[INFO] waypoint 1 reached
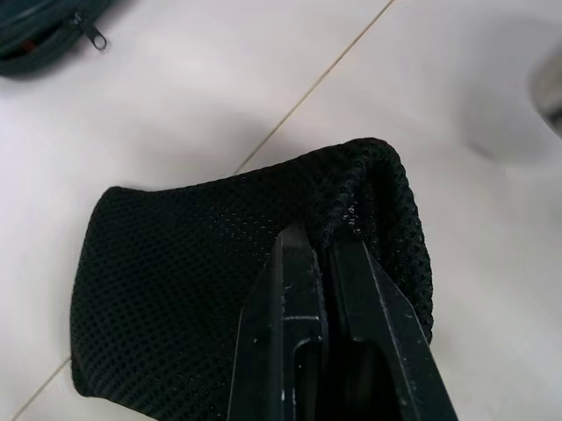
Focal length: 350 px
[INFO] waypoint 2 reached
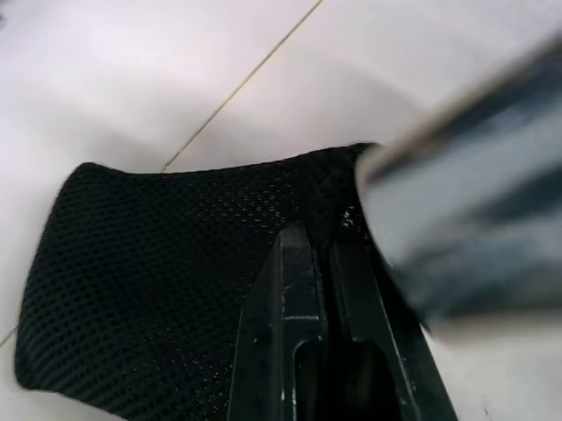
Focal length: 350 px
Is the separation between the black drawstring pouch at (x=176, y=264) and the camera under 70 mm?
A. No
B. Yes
A
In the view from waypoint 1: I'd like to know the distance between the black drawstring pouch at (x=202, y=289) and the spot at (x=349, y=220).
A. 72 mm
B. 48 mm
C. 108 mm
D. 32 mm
A
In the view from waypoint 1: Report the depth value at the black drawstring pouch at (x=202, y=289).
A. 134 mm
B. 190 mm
A
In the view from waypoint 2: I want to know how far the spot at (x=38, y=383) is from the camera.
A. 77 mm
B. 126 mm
B
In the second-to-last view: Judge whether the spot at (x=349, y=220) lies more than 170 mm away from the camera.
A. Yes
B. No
B
